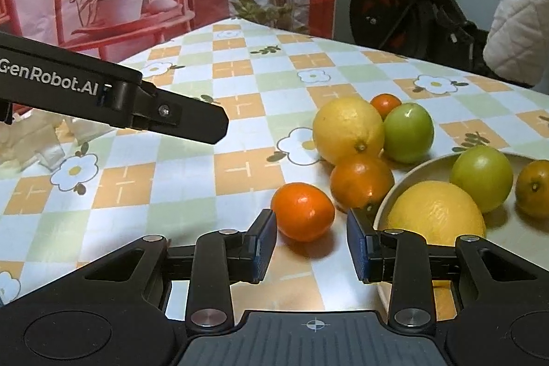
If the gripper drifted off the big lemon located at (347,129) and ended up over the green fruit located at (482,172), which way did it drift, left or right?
Right
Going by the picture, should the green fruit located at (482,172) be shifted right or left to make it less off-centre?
Left
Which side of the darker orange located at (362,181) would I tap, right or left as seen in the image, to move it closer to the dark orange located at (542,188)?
Left
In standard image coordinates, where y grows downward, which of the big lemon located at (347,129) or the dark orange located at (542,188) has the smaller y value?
The big lemon
